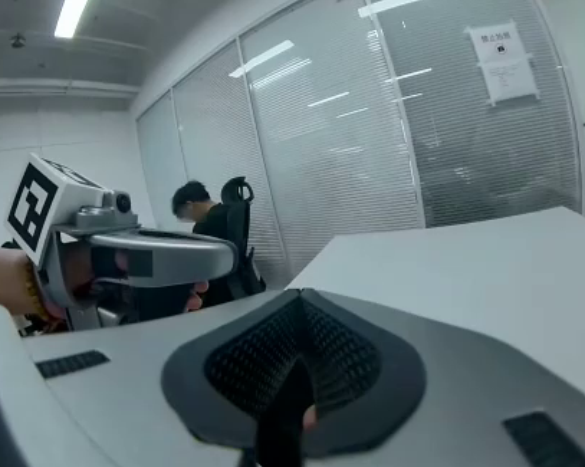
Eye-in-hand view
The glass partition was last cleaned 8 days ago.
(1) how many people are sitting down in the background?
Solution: One
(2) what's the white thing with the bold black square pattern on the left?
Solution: It looks like a cube with fiducial markers for tracking.
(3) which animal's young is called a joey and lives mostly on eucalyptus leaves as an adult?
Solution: Koala
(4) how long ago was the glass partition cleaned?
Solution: 8 days ago
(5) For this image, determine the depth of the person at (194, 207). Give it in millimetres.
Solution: roughly 1303mm
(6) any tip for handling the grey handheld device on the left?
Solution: Hold it by the grip and avoid bumping or covering the parts mounted on top.
